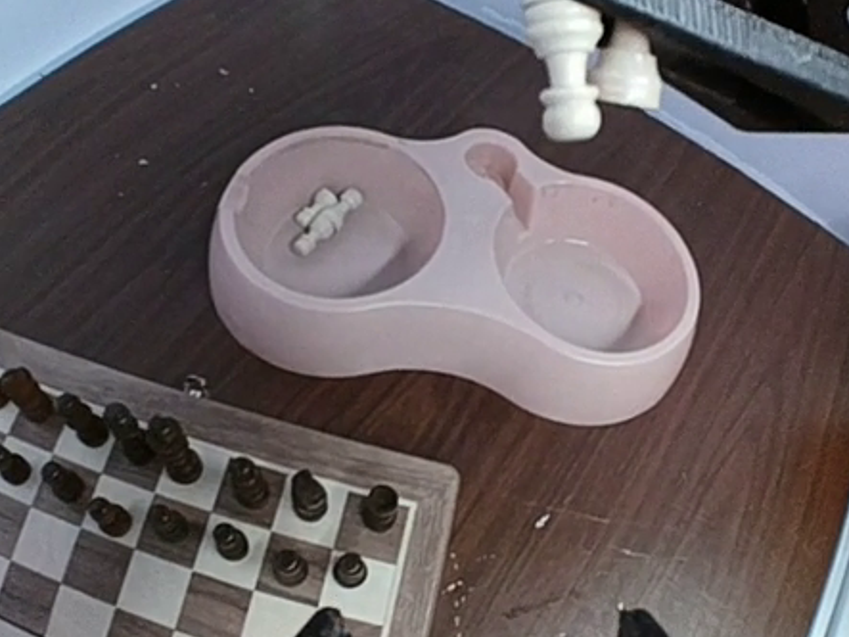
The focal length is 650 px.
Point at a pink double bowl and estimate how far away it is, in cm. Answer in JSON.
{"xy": [556, 307], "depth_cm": 40.3}
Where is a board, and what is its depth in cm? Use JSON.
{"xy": [10, 624], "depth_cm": 22.3}
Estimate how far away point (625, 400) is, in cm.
36.2
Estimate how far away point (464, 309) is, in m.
0.337
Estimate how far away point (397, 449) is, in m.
0.342
